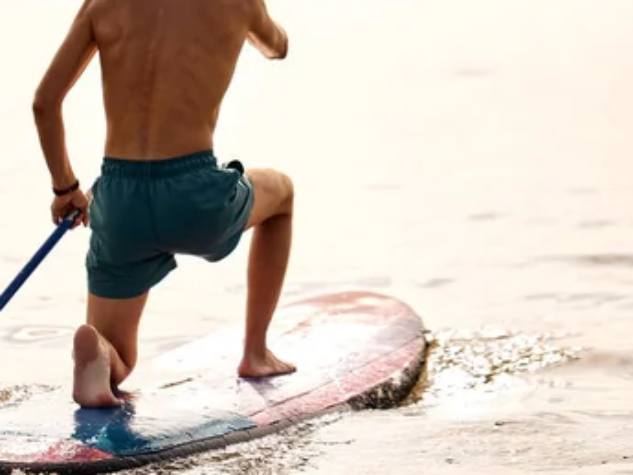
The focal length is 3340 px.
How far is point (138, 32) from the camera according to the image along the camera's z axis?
925cm

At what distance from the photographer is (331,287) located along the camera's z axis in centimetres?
1444

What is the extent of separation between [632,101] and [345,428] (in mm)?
23175

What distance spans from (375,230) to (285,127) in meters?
11.8

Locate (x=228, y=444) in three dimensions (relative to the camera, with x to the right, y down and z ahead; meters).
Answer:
(-0.24, 0.57, 9.24)

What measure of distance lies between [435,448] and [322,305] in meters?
2.49

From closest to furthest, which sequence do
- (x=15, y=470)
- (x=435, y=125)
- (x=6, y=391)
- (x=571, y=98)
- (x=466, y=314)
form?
(x=15, y=470) → (x=6, y=391) → (x=466, y=314) → (x=435, y=125) → (x=571, y=98)

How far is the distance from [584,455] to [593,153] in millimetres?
15046

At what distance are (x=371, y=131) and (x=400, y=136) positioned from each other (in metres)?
1.07

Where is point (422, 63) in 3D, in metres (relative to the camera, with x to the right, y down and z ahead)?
(1.48, -2.42, 46.40)

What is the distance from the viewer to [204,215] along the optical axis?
9355 millimetres

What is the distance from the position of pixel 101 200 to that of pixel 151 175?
0.21m

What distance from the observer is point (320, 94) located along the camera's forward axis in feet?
120

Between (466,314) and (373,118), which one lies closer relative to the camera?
(466,314)

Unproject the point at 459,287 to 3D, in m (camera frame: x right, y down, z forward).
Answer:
(0.61, 0.21, 14.32)

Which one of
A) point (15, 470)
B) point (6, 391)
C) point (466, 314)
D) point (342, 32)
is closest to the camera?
point (15, 470)

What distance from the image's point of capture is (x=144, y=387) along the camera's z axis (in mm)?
10173

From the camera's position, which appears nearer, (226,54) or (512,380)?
(226,54)

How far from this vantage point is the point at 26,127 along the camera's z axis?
94.2 feet

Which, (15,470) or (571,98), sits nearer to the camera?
(15,470)

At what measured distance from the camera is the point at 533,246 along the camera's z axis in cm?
1626

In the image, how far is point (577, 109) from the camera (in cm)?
3186

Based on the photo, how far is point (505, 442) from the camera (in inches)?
379
